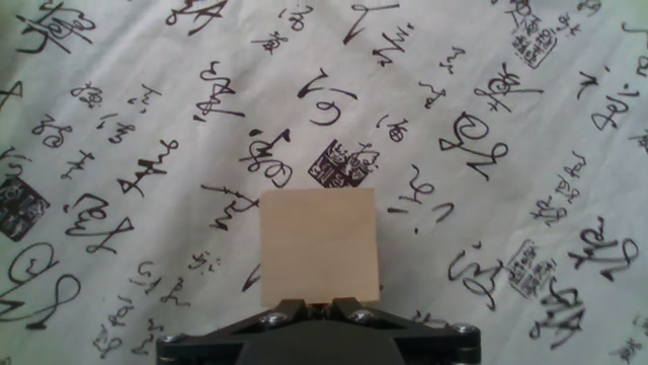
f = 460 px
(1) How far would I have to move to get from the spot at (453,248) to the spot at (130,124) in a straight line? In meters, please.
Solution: About 0.219 metres
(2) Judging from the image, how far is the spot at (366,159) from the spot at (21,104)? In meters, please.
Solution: About 0.215 metres
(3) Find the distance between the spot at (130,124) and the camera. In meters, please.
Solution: About 0.285 metres
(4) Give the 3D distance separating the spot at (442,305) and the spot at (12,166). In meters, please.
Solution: About 0.279 metres
